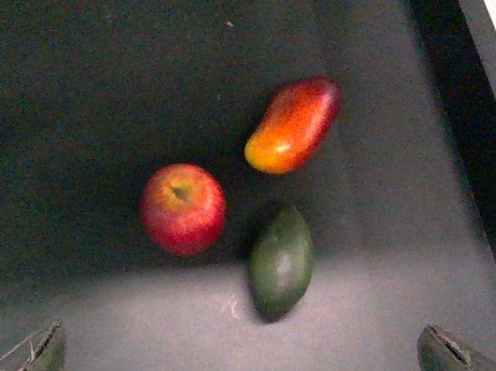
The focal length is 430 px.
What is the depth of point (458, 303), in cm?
40.5
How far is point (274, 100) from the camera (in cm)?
42.3
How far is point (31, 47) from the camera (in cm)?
49.3
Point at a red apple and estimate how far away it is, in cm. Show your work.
Pixel: (183, 200)
Opposite edges: (182, 163), (182, 255)
Size in the image = 255 − 163 = 92 px
Actual size ≈ 8.0 cm
Distance from the camera = focal length × actual size ÷ size in the image = 430 × 8.0 ÷ 92 = 37.4 cm
